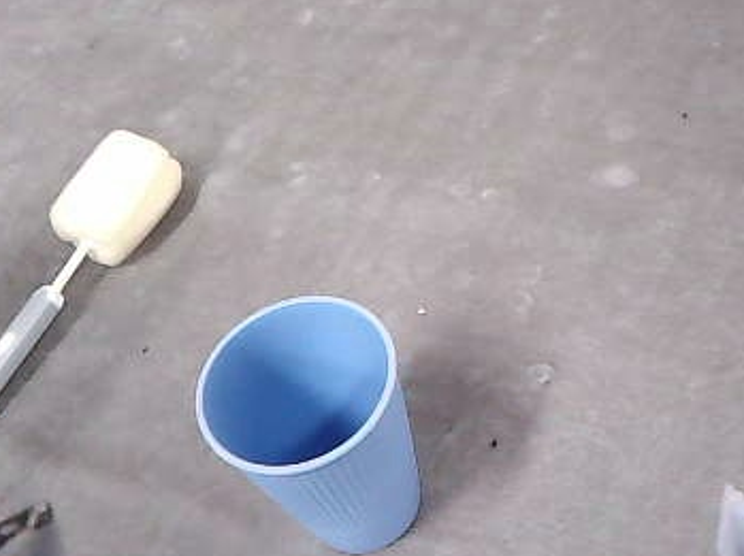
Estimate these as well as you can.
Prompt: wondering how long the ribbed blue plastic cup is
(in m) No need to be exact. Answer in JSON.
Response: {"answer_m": 0.11}

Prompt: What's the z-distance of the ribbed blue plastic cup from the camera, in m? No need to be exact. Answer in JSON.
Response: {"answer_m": 0.44}

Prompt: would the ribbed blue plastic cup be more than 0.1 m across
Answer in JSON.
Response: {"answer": false}

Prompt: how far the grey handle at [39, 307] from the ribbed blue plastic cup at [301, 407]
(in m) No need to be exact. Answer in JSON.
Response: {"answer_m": 0.22}

